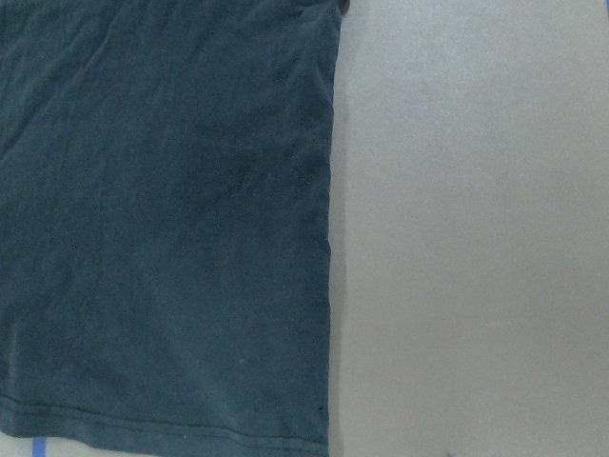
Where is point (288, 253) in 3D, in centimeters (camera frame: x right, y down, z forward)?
(-1.1, 1.7, 28.3)

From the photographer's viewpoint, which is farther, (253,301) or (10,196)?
(10,196)

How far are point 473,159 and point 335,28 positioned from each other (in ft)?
0.42

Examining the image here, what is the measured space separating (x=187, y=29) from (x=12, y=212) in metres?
0.19

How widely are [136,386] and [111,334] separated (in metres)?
0.04

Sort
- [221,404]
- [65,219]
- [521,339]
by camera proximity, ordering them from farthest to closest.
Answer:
[65,219]
[221,404]
[521,339]

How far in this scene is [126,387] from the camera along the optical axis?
0.29 metres

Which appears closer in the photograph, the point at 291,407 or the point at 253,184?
the point at 291,407

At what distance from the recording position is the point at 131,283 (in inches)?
11.78

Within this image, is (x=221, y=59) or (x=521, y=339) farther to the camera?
(x=221, y=59)

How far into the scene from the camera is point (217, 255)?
0.29 meters

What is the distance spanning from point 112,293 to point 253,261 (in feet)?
0.33

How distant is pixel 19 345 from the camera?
0.999ft

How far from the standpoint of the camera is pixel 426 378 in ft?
0.86

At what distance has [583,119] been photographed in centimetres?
26.9

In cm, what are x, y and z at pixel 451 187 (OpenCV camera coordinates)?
(9.1, -2.5, 27.6)

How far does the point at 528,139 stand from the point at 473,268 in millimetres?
88

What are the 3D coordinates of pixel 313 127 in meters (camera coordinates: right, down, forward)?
(0.005, -0.067, 0.293)

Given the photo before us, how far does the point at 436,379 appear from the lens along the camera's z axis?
0.26m

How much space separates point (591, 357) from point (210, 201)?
24.9 centimetres

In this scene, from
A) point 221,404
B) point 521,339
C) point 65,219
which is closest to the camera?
point 521,339

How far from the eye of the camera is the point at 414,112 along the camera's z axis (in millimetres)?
287

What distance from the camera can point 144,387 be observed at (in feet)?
0.94
